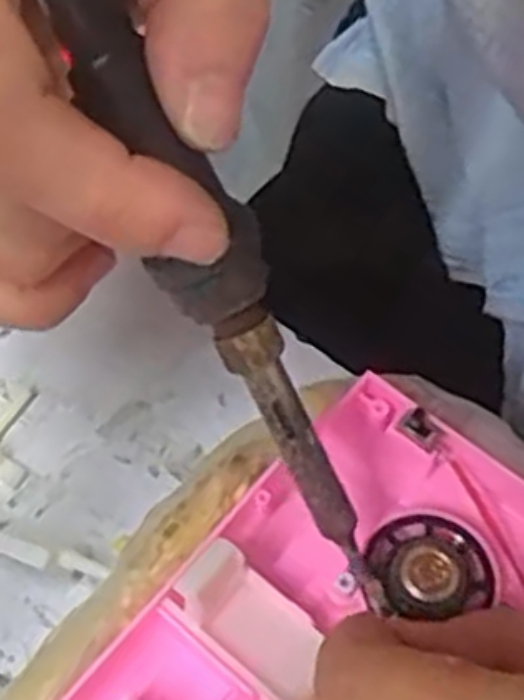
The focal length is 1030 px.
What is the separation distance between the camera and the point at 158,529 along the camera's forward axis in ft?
0.763

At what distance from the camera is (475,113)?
339 millimetres

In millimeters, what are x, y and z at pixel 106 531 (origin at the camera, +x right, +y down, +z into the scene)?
(-42, 48, 275)

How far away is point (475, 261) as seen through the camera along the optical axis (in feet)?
1.123

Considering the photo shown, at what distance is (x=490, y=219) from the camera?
336 millimetres

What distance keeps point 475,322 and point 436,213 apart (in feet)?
0.142

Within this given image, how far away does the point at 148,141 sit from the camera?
187mm

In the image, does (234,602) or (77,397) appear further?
(77,397)

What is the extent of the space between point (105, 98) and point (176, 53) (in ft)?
0.051

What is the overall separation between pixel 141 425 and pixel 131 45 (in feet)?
0.430

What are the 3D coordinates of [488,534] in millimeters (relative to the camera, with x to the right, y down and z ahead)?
(49, 40, 236)

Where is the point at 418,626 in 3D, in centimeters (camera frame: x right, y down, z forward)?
(3.0, 5.4, 21.0)

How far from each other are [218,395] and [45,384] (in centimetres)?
5.0

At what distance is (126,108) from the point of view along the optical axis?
185mm

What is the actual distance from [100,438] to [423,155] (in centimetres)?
15.2

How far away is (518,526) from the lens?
0.241 m

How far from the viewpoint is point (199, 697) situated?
0.736 feet

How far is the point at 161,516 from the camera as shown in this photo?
235mm

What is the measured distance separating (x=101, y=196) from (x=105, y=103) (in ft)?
0.076

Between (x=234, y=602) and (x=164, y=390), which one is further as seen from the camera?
(x=164, y=390)
